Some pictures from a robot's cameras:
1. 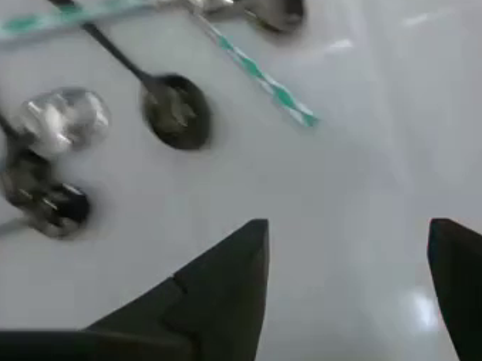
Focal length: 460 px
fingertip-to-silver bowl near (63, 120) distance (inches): 10.9
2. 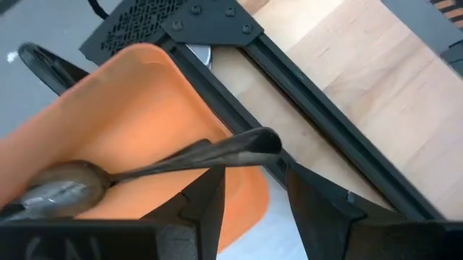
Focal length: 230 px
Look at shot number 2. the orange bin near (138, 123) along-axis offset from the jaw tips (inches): 3.8
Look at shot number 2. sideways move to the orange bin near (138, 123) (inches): 3.6 left
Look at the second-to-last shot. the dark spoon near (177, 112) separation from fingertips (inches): 8.6
